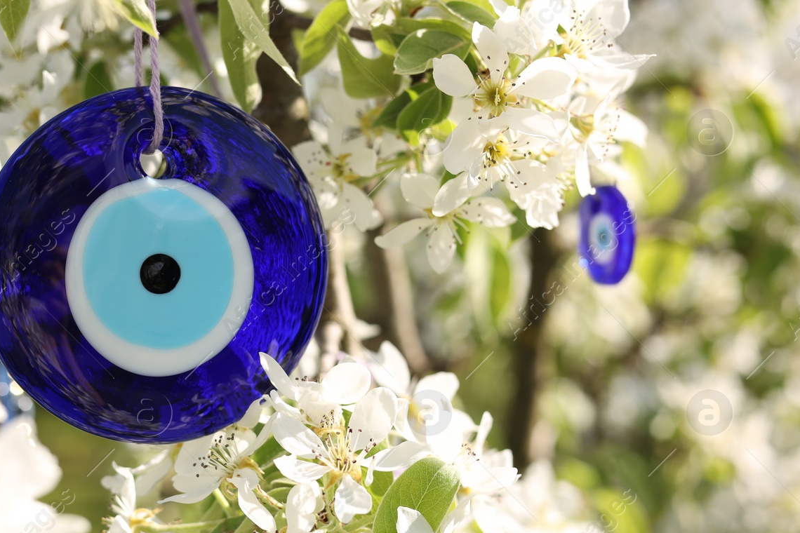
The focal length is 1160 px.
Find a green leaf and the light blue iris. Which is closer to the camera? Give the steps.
Green leaf: at (241, 43), depth ~ 28.7 cm
Light blue iris: at (151, 238), depth ~ 24.3 cm
Compare the depths: 24.3 < 28.7
Closer: light blue iris
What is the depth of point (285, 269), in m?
0.258
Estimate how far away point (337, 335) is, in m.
0.352
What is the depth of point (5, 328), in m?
0.254
